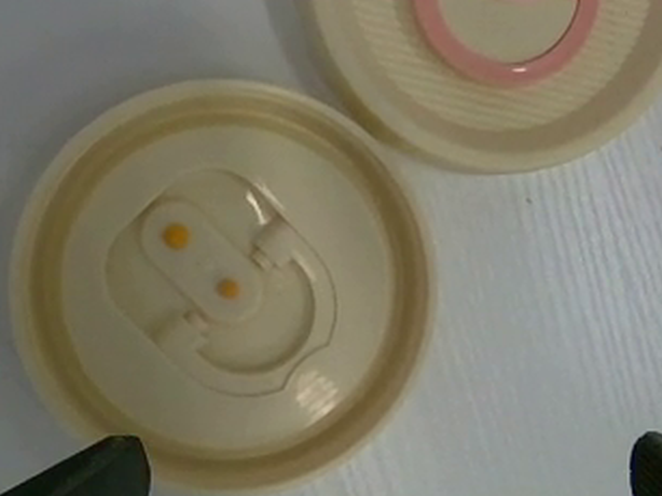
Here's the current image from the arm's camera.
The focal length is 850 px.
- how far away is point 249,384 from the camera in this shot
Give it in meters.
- 0.246 m.
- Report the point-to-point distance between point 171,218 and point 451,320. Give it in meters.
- 0.090 m.
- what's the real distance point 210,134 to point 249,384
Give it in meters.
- 0.072 m.
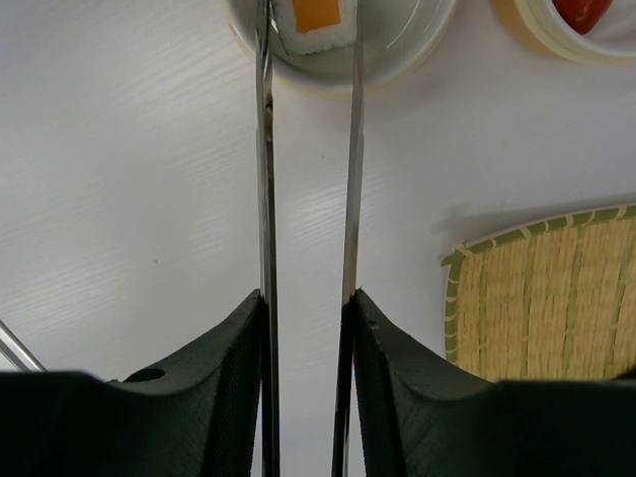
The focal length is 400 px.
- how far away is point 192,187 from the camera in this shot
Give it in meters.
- 0.273 m.
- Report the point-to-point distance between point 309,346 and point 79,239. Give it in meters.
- 0.197 m.
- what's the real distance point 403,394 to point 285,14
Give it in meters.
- 0.182 m.
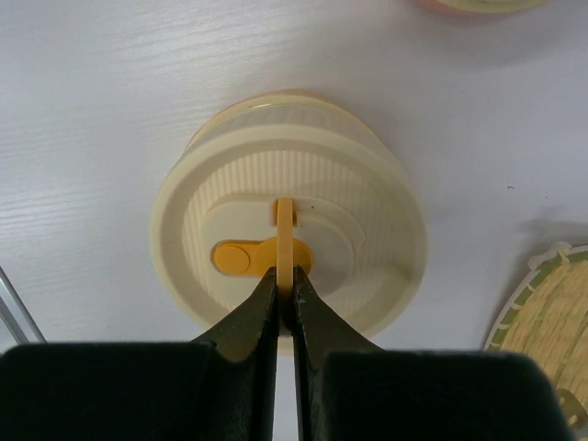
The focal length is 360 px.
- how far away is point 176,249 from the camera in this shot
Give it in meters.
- 0.158 m.
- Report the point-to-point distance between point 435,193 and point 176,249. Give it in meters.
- 0.155 m.
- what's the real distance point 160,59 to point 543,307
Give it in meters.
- 0.287 m.
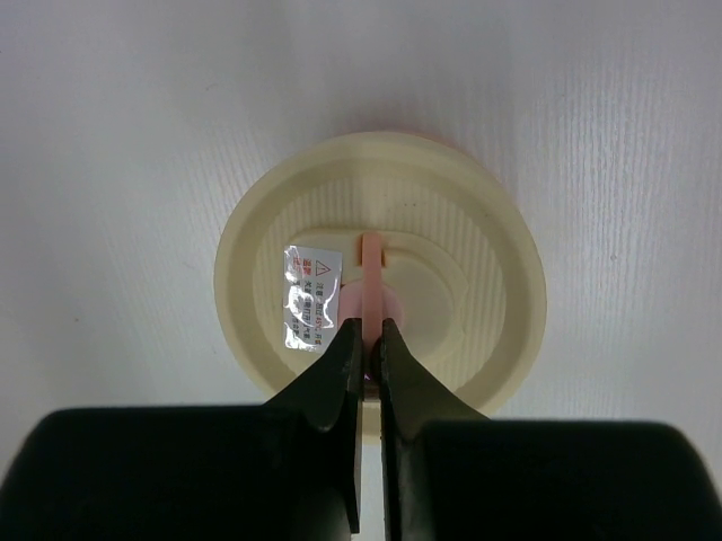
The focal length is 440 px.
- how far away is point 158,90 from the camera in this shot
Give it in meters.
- 0.203 m.
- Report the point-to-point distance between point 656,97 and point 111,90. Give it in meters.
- 0.242 m.
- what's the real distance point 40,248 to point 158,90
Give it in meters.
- 0.121 m.
